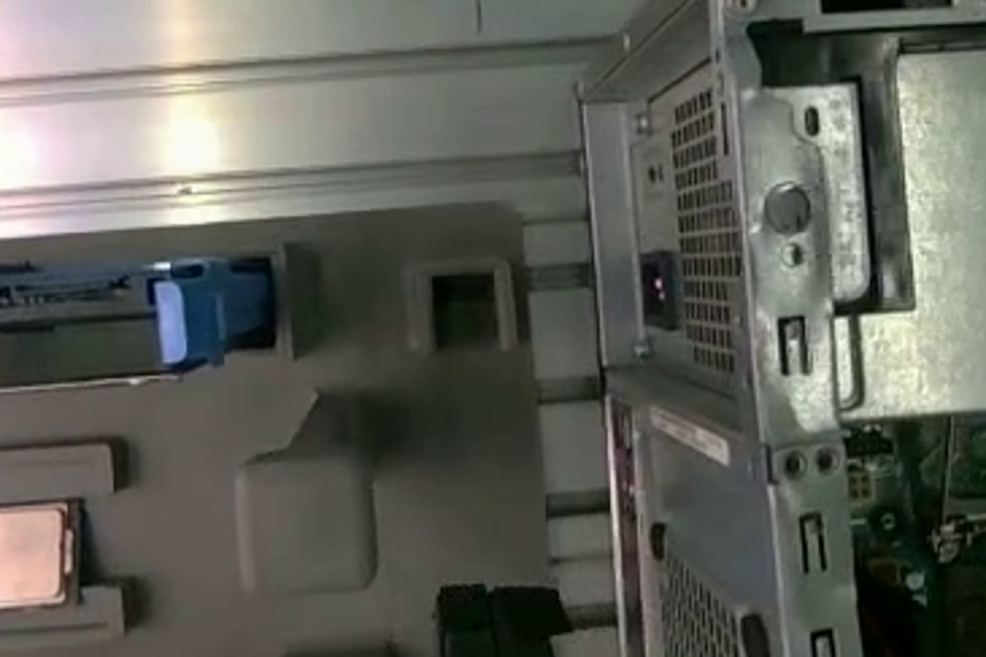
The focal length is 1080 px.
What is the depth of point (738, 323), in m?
0.215
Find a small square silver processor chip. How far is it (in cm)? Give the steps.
Location: (25, 547)
Edges: (22, 506), (22, 606)
Apparent span = 606 - 506 = 100 px
Actual span ~ 3.2 cm
Depth = focal length * actual span / apparent span = 1080 * 3.2 / 100 = 34.6 cm
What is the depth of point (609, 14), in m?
0.385
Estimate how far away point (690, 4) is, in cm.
23.5
